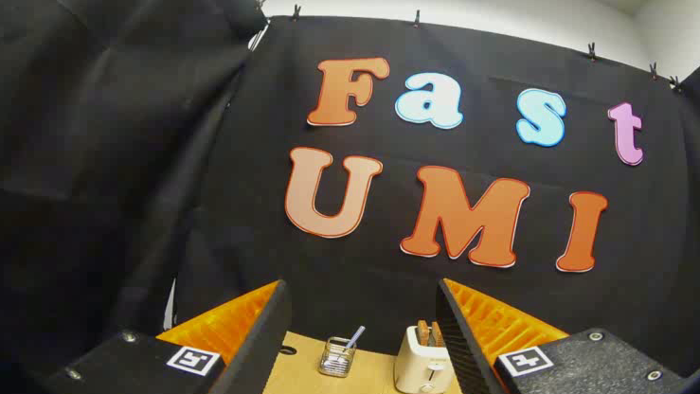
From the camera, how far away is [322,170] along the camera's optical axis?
3.161 feet

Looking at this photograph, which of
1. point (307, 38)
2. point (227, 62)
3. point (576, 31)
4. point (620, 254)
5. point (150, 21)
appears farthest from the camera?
point (576, 31)

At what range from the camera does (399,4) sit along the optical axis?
5.337ft

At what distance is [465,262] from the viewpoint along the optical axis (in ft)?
2.70

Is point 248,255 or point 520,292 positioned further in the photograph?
point 248,255

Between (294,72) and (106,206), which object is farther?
(294,72)

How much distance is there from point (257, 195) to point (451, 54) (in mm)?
921

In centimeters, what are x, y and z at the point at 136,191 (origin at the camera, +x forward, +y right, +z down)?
(72.8, -60.0, 0.8)

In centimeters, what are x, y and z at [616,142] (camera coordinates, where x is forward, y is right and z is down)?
(81.1, 97.2, -18.5)

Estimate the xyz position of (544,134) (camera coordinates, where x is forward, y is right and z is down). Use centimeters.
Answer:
(86.6, 64.3, -21.6)

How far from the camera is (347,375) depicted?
0.64 metres

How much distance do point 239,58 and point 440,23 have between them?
0.89 meters

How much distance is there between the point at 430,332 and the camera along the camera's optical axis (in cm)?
71.6

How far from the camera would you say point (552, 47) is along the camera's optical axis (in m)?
0.96

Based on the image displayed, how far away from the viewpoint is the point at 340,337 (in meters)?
0.86

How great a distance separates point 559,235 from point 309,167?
82.3cm

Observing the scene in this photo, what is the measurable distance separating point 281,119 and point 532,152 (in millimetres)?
857

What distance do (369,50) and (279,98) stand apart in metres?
0.41

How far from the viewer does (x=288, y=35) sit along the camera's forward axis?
116.2 centimetres

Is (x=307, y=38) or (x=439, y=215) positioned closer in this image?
(x=439, y=215)

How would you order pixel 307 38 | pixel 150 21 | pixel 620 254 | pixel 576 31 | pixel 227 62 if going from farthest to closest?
pixel 576 31 → pixel 307 38 → pixel 227 62 → pixel 620 254 → pixel 150 21

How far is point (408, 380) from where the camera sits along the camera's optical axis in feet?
1.78

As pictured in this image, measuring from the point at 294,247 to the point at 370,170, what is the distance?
0.36 meters
